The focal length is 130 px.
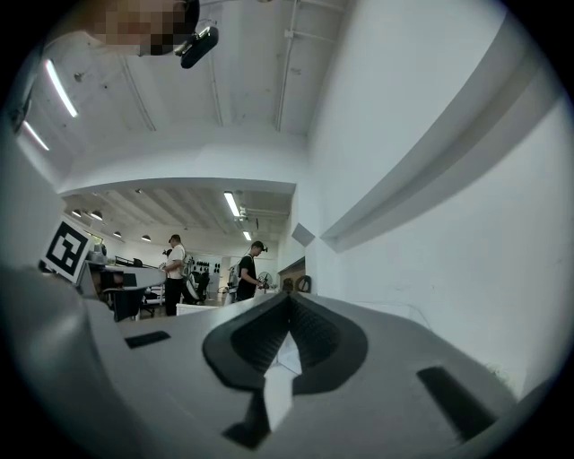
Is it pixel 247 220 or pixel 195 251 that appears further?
pixel 195 251

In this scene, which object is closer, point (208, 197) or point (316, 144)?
point (316, 144)

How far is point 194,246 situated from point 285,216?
4996 millimetres

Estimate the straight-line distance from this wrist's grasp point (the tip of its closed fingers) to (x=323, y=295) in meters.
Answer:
1.064

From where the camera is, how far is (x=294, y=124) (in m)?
1.661

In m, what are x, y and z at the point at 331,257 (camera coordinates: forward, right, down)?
(1.121, 0.378, 0.266)

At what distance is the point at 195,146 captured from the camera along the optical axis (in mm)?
1536

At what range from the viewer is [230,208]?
11.436ft

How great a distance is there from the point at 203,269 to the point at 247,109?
258.17 inches

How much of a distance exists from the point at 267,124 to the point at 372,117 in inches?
75.62

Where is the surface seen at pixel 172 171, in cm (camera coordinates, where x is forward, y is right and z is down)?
(135.5, -147.9, -71.3)

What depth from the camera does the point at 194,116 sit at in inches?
64.08

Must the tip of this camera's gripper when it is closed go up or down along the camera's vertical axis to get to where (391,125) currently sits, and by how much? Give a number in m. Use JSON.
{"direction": "up", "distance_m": 0.451}

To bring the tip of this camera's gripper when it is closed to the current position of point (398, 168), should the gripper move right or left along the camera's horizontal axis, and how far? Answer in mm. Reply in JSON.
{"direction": "right", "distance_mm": 422}

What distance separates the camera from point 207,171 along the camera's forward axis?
140.7cm

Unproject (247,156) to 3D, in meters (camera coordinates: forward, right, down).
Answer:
(1.548, -0.509, -0.888)

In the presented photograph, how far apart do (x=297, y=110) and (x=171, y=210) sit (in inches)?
228.84

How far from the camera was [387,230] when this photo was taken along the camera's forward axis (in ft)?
1.986

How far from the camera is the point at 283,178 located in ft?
4.874

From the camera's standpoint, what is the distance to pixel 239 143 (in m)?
1.619

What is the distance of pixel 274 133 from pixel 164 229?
25.163 feet

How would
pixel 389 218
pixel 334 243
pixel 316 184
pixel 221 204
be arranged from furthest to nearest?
1. pixel 221 204
2. pixel 316 184
3. pixel 334 243
4. pixel 389 218

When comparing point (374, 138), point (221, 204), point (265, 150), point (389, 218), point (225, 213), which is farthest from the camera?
point (225, 213)

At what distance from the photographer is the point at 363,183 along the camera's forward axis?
1.919 ft

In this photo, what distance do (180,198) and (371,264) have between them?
5235 mm

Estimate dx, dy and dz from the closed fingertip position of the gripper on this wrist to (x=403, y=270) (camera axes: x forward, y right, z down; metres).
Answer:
(0.374, 0.523, 0.141)

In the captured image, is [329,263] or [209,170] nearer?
[329,263]
